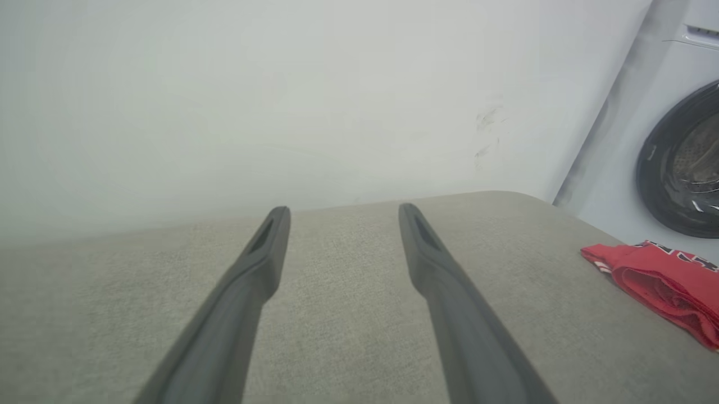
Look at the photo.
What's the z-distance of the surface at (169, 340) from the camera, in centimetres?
approx. 19.0 centimetres
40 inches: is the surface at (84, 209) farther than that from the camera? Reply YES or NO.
NO
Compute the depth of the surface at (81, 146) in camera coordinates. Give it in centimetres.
approx. 38.4 centimetres
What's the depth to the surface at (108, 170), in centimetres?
approx. 41.1 centimetres
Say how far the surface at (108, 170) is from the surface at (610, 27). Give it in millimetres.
approx. 1196 millimetres
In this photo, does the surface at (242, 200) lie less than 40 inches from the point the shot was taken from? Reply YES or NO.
YES
